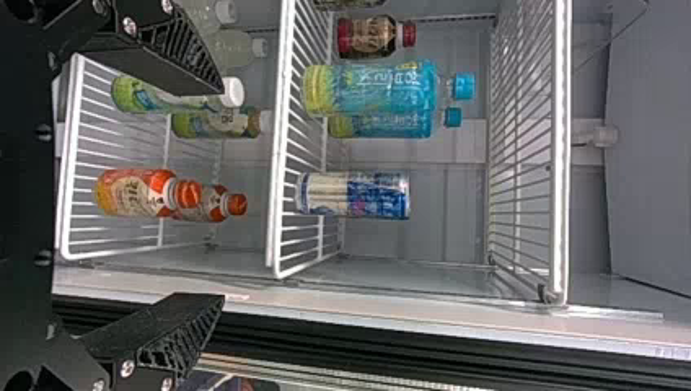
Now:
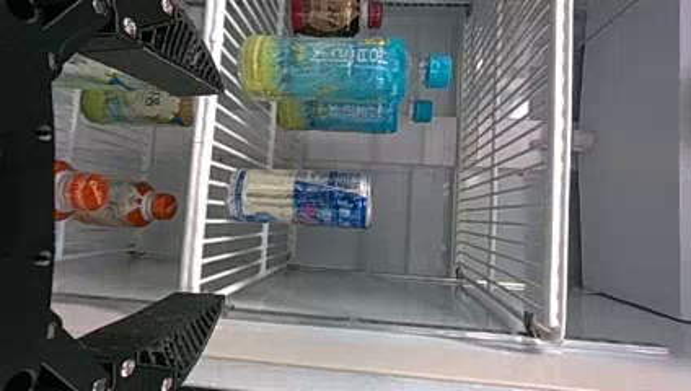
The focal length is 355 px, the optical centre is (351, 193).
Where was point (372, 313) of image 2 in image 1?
[411, 287]
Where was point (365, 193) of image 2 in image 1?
[404, 189]
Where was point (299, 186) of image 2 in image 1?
[351, 185]
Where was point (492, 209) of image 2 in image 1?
[516, 201]
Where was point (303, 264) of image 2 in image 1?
[351, 253]
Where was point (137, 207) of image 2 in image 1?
[217, 205]
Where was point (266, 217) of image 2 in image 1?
[325, 210]
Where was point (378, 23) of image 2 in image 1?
[412, 42]
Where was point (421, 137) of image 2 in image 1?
[454, 139]
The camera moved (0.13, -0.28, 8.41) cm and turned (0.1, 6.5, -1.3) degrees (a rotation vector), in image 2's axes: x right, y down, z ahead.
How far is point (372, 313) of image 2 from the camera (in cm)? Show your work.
In image 1: (411, 287)
Lens distortion: small
Corrected for the turn = (411, 287) rotated by (-0.1, -6.5, 1.3) degrees = (368, 287)
Parallax in y = 287 - 313 = -26 px
Pixels from centre = 287 - 193 = 94 px
Depth = (focal length × move down - pixels from centre × move ahead) / parallax = (355 × (-0.28) - 94 × 8.41) / (-26) = (-99.4 - 790.54) / (-26) = -889.94 / (-26) = 34.2 cm
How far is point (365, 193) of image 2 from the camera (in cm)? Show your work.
In image 1: (404, 189)
Lens distortion: small
Corrected for the turn = (404, 189) rotated by (-0.1, -6.5, 1.3) degrees = (363, 190)
Parallax in y = 190 - 193 = -3 px, too small to triangulate
Depth ≈ 32.5 cm
